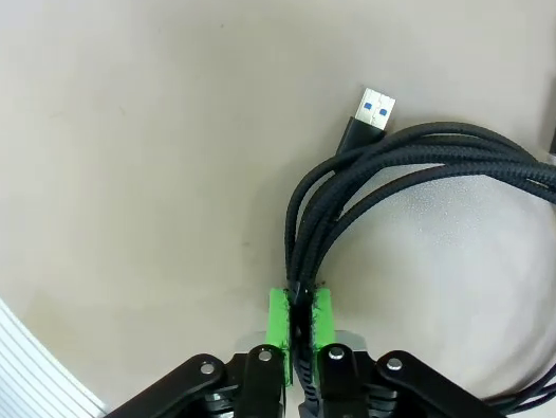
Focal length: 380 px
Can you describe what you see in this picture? A black gripper with bright green fingertips is holding a looped bundle of black braided cable with a USB connector over a plain beige surface, with a white ridged object in the lower left corner.
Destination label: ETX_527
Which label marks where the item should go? ETX_527
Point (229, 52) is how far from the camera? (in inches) 5.5 inches
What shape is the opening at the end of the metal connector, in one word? Rectangular
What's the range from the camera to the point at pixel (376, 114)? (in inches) 5.5 inches
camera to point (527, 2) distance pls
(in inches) 4.6 inches
